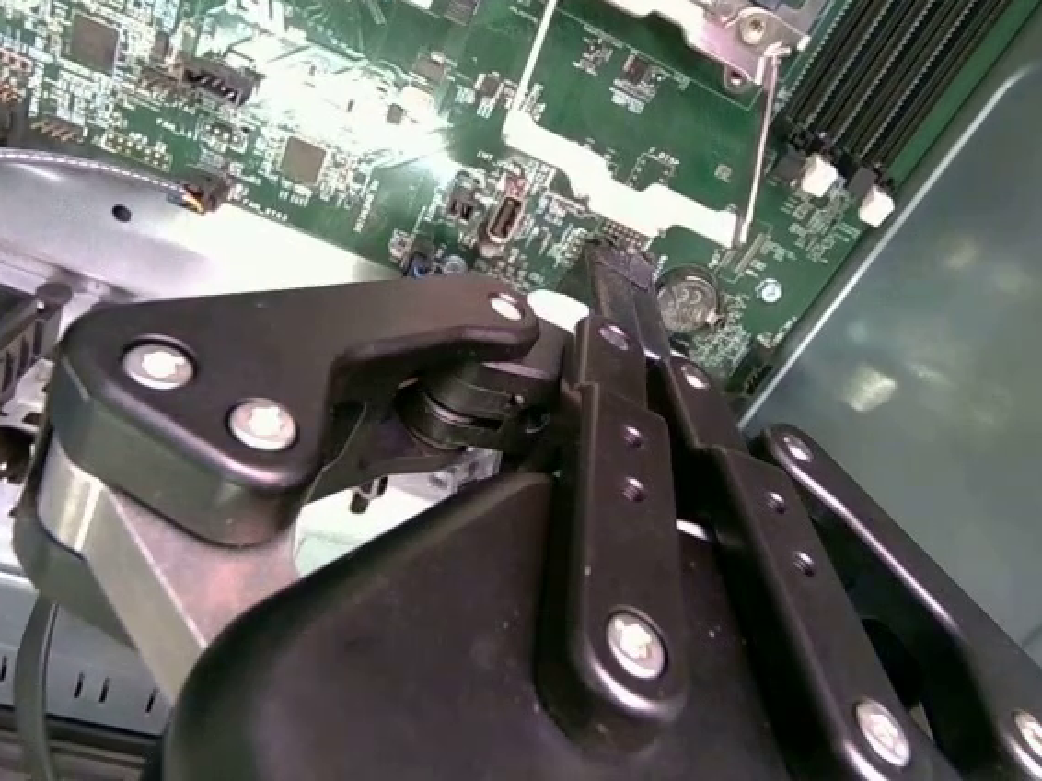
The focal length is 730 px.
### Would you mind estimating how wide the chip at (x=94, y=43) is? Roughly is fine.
~12 millimeters

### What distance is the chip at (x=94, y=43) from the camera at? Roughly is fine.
~188 millimeters

